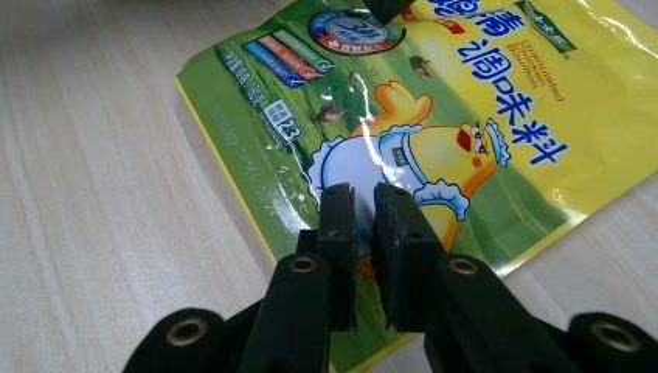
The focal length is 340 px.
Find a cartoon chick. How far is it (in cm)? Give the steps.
Pixel: (436, 160)
Edges: (350, 136), (464, 214)
Apparent size = √((464 - 350)² + (214 - 136)²) = 138 px
Real size ≈ 4.7 cm
Distance = focal length × real size / apparent size = 340 × 4.7 / 138 = 11.6 cm
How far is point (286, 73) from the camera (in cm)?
13.2
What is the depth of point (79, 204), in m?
0.134
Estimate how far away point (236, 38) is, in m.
0.144
